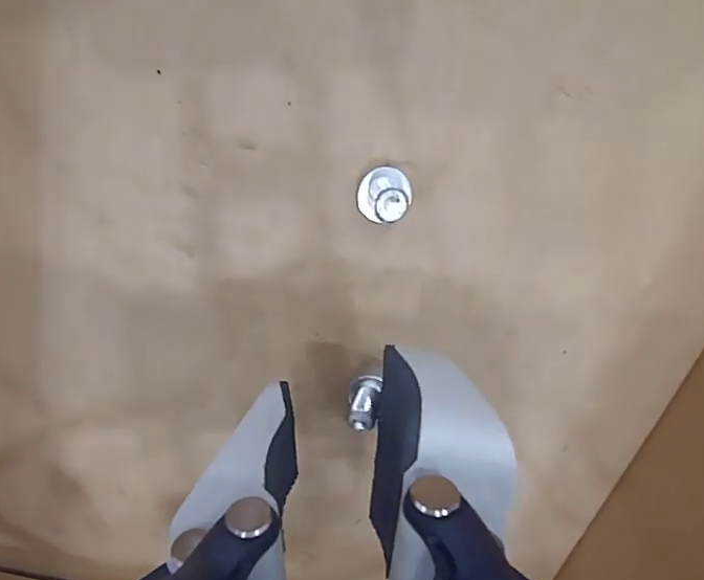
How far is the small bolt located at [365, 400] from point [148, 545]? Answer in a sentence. A string stretched from the small bolt located at [365, 400] to point [148, 545] would measure 9.6 cm.
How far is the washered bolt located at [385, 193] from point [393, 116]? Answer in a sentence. A string stretched from the washered bolt located at [385, 193] to point [393, 116] would measure 1.8 cm.
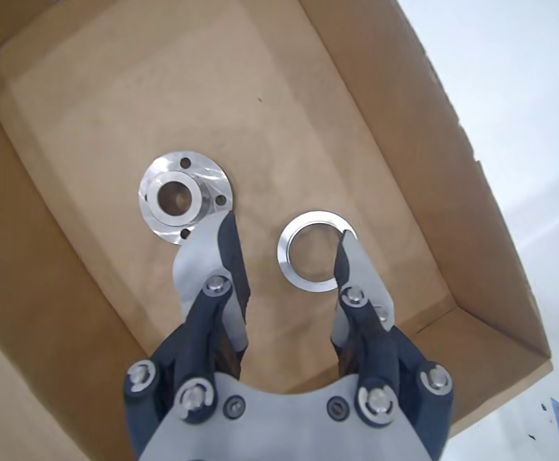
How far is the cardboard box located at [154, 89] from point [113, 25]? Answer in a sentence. A string stretched from the cardboard box located at [154, 89] to point [113, 25] would measure 4.8 cm.
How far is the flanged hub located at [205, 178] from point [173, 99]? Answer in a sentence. A string stretched from the flanged hub located at [205, 178] to point [173, 99] would measure 5.2 cm.
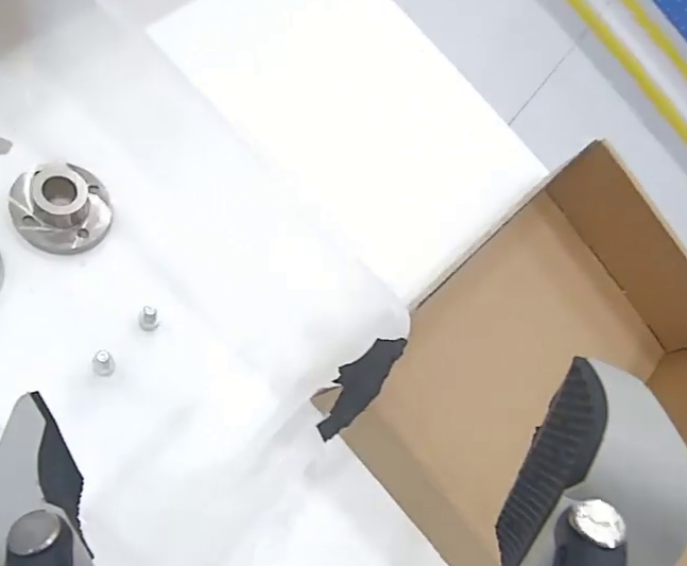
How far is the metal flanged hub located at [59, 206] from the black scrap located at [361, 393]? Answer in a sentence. A string stretched from the metal flanged hub located at [59, 206] to the black scrap located at [361, 393] would measure 20.5 cm.
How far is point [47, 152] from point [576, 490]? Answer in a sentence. A string stretched from point [47, 152] to point [576, 490] would measure 34.8 cm.
